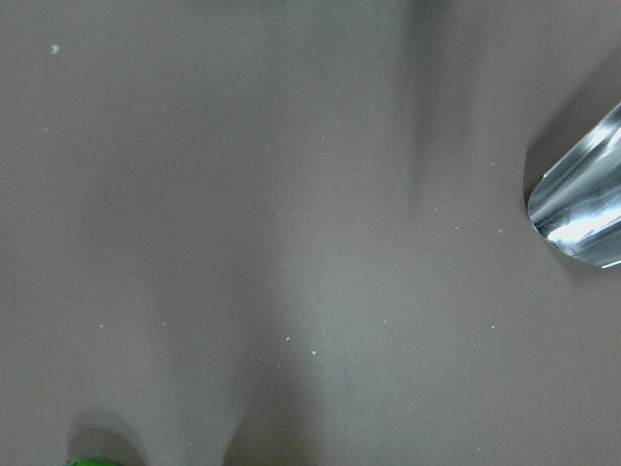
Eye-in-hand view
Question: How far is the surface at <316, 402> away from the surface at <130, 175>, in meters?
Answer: about 0.192 m

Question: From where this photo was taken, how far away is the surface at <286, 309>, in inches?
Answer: about 11.5 in

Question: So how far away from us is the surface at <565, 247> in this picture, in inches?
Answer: about 10.8 in

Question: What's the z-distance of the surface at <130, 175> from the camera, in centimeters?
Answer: about 28.1 cm

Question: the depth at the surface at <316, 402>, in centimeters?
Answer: about 30.2 cm

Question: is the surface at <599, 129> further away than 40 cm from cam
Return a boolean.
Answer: false

